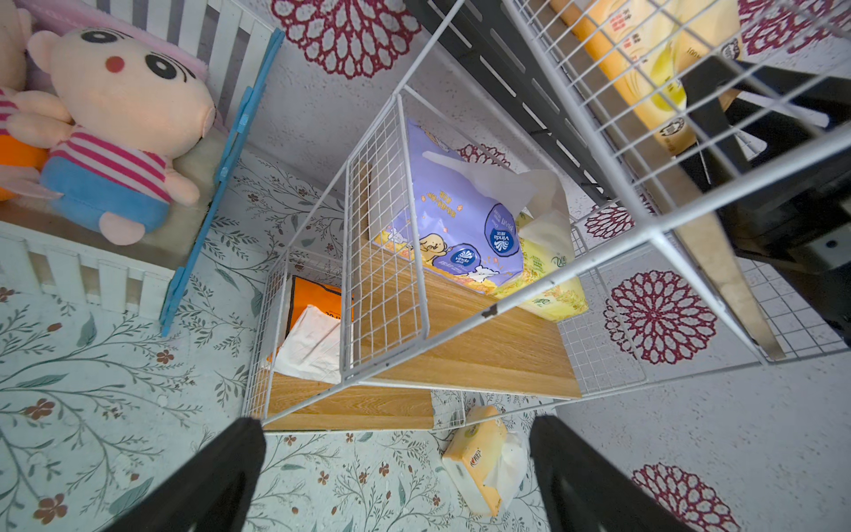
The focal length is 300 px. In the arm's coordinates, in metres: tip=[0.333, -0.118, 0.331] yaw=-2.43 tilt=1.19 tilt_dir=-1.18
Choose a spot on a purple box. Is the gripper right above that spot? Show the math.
Purple box: pixel (460, 221)
Spot straight below the gripper: (206, 469)
Error right in the picture ≈ 0.074 m
Error up in the picture ≈ 0.145 m
Picture right, in the arm's axes = (cos(yaw), sin(yaw)) = (cos(-2.43), sin(-2.43)) = (-0.757, -0.653)
Picture up, in the arm's axes = (-sin(yaw), cos(yaw)) = (0.653, -0.757)
Move = error right * picture right + error up * picture up = 0.074 * (-0.757, -0.653) + 0.145 * (0.653, -0.757) = (0.039, -0.158) m
Goal = tip + move = (0.333, -0.118) + (0.039, -0.158) = (0.372, -0.276) m
Distance to move = sqrt(0.039^2 + (-0.158)^2) = 0.163 m
Lined up (within 0.02 m)? 0.163 >= 0.02, so no
